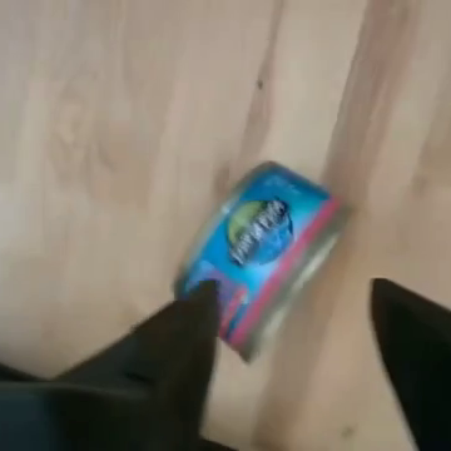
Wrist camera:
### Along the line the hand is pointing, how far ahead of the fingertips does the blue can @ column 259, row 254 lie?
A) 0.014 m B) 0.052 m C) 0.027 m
B) 0.052 m

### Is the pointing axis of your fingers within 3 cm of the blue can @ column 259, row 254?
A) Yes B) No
A) Yes

